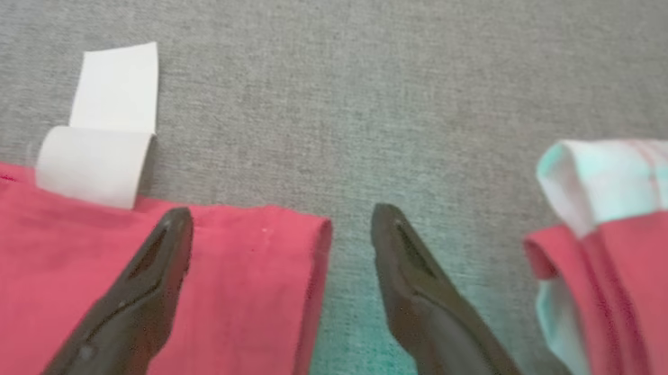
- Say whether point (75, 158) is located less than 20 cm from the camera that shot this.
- Yes.
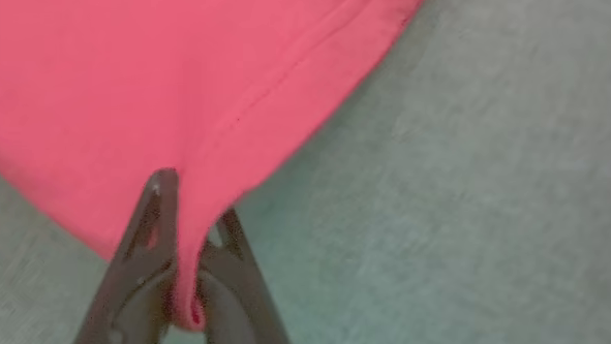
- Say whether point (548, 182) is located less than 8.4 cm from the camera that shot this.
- No.
